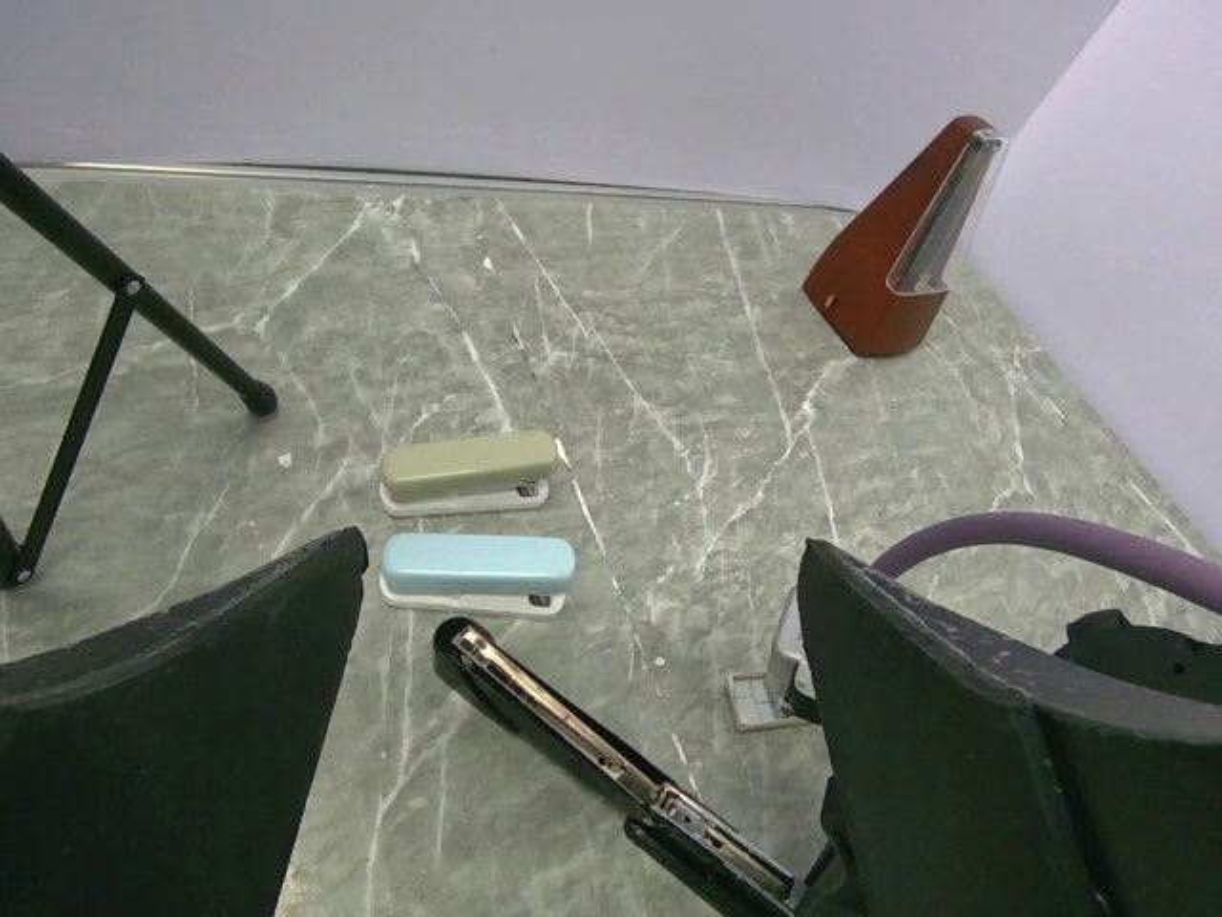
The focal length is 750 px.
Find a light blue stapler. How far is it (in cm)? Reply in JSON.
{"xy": [485, 574], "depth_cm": 40.2}
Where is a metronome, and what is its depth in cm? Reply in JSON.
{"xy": [875, 285], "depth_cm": 66.9}
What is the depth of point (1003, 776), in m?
0.07
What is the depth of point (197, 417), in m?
0.46
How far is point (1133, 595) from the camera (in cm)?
61.6
